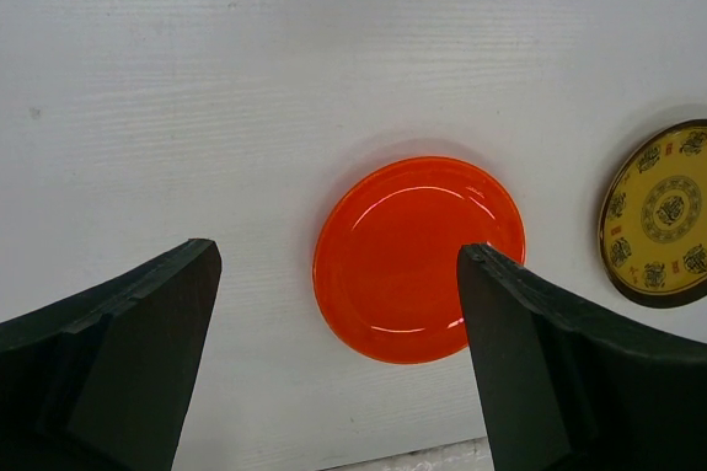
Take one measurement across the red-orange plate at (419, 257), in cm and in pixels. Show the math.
Real size ≈ 14.9 cm
Opposite edges: (351, 347), (475, 166)
Size in pixels = √((475 − 351)² + (347 − 166)²) = 219 px
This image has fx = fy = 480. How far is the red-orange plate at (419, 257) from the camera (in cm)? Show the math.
Distance = focal length × real size ÷ size in pixels = 480 × 14.9 ÷ 219 = 32.7 cm
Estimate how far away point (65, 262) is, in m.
0.29
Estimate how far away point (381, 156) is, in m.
0.32
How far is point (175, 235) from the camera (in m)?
0.30
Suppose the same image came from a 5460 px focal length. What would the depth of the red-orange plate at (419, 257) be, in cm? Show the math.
Distance = focal length × real size ÷ size in pixels = 5460 × 14.9 ÷ 219 = 371.5 cm
